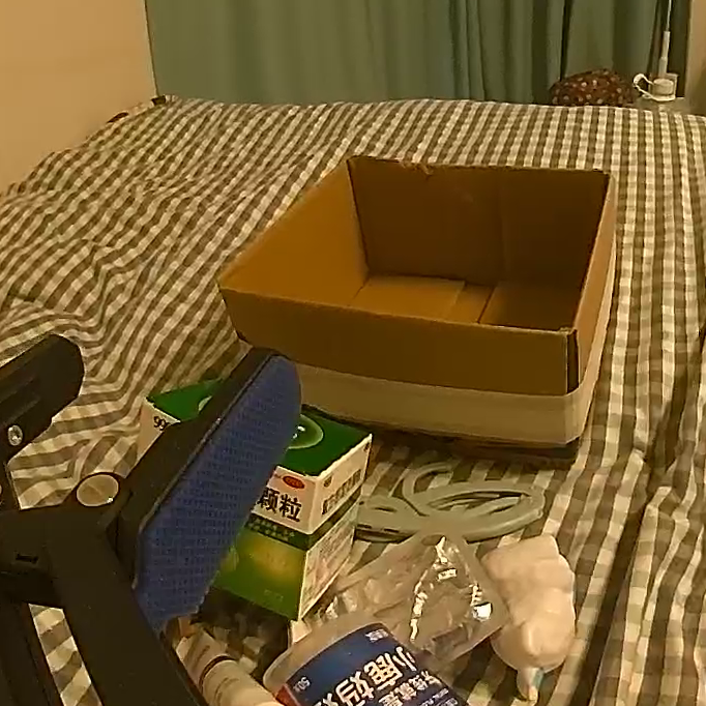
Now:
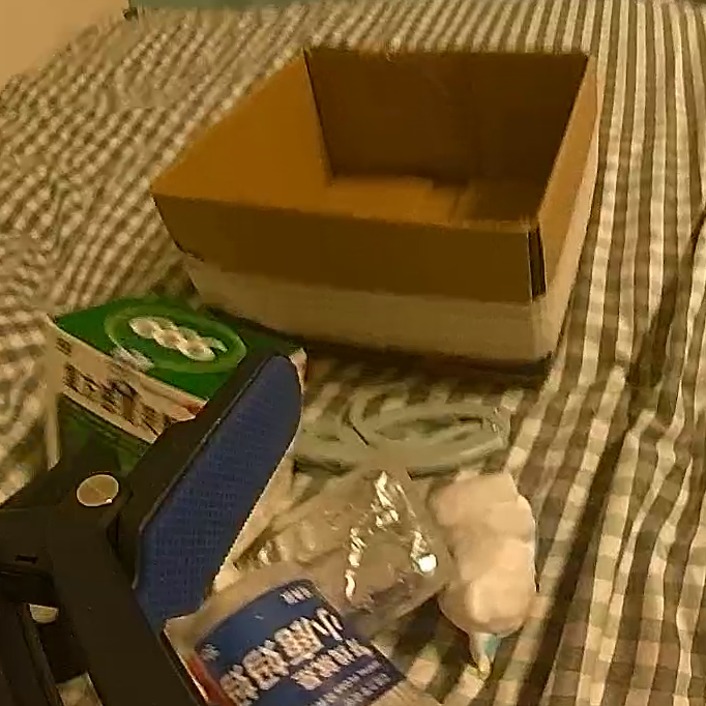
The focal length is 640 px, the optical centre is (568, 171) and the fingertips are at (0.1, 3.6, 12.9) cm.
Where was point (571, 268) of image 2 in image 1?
[595, 365]
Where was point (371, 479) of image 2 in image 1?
[430, 543]
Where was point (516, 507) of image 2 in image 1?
[556, 564]
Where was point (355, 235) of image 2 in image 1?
[406, 334]
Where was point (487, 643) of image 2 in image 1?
[535, 676]
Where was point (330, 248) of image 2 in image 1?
[390, 346]
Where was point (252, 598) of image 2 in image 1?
[336, 640]
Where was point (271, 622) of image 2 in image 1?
[358, 657]
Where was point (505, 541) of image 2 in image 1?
[549, 591]
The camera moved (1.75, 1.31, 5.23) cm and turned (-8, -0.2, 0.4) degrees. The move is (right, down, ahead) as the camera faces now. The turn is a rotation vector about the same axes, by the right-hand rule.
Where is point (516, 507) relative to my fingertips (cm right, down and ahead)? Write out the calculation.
In image 1: (556, 564)
Lens distortion: too large to triangulate
Depth by eye ≈ 22.1 cm
Right of the camera ≈ -2.0 cm
Down from the camera ≈ 12.9 cm
From the fingertips = (right, down, depth) - fingertips = (-2.0, 12.9, 22.1) - (0.1, 3.6, 12.9) = (-2.1, 9.3, 9.2) cm
Would closing now pinch that exact spot? no
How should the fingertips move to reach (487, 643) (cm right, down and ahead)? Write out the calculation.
In image 1: (535, 676)
Lens distortion: too large to triangulate
Depth by eye ≈ 18.7 cm
Right of the camera ≈ -3.0 cm
Down from the camera ≈ 17.4 cm
From the fingertips = (right, down, depth) - fingertips = (-3.0, 17.4, 18.7) - (0.1, 3.6, 12.9) = (-3.1, 13.8, 5.8) cm
Would closing now pinch that exact spot? no
